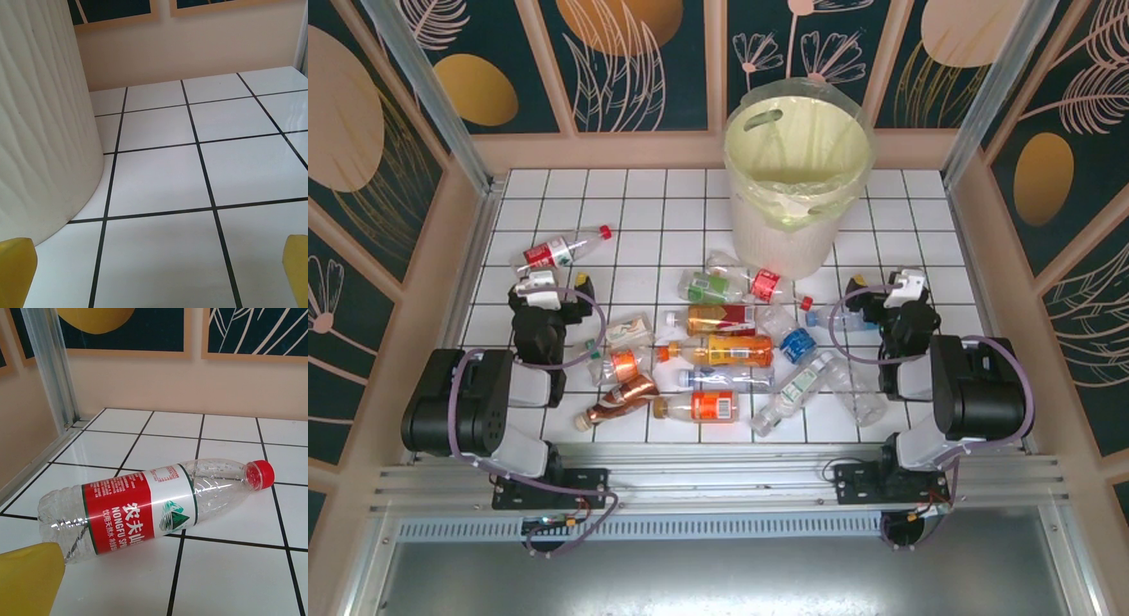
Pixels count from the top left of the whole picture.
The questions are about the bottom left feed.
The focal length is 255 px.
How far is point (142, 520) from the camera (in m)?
0.21
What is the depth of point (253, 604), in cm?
19.5
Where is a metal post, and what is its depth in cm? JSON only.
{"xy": [50, 366], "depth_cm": 44.8}
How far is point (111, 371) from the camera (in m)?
0.47
